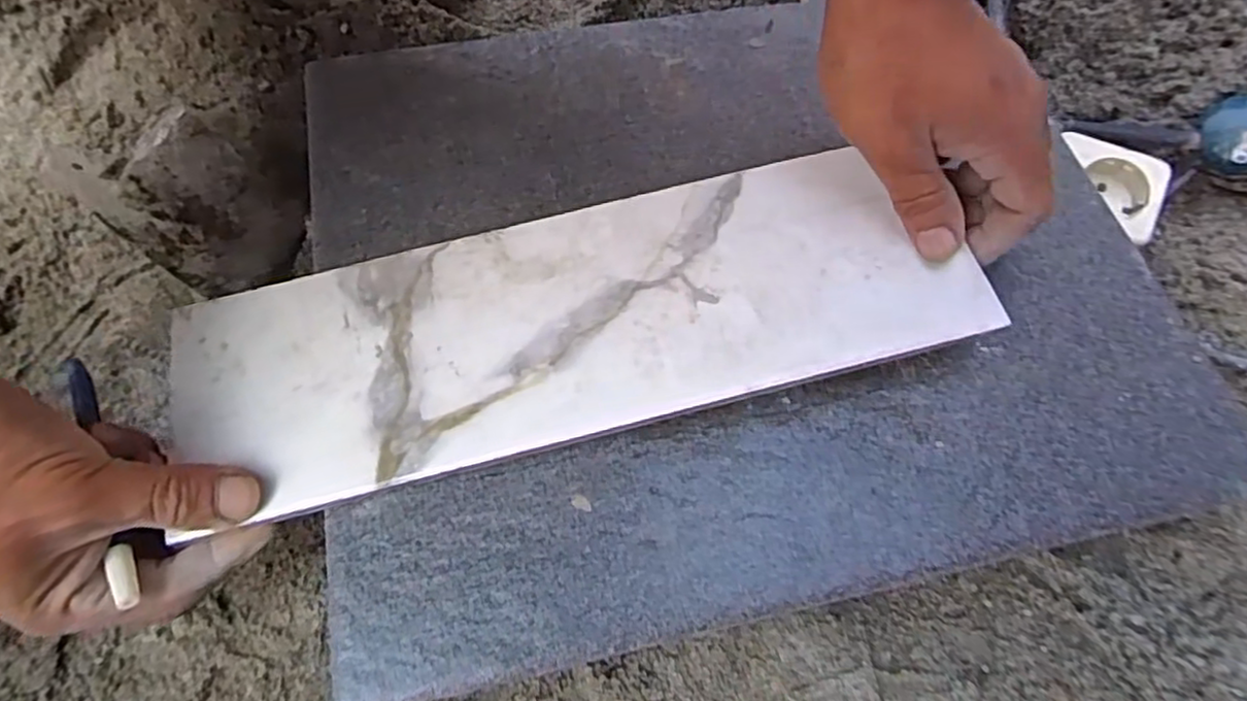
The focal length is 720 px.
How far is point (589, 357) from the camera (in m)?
0.315
